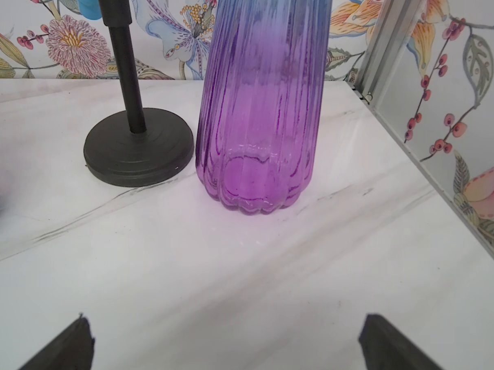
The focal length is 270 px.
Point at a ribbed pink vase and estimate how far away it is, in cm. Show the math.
Location: (257, 130)
Edge pixels: (204, 80), (321, 96)
Span in the image = sqrt((321 - 204)^2 + (96 - 80)^2) = 118 px
Physical span: about 8.0 cm
Depth = focal length * physical span / span in the image = 270 * 8.0 / 118 = 18.3 cm
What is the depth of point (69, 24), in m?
0.389
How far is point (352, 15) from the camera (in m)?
0.417
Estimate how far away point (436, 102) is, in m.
0.353
